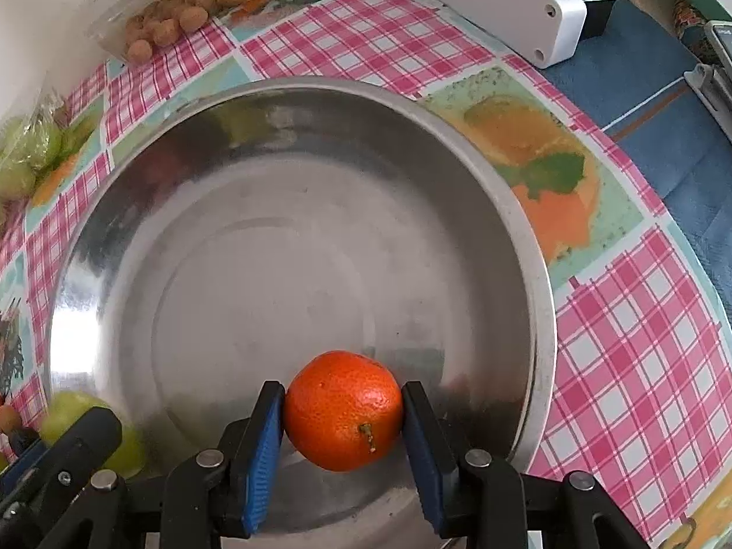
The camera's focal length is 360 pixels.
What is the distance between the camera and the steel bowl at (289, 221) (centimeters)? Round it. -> 16 cm
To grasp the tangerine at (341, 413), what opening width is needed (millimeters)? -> 38 mm
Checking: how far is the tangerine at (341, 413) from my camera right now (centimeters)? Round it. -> 10 cm
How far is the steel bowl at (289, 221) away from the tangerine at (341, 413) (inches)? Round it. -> 4 in
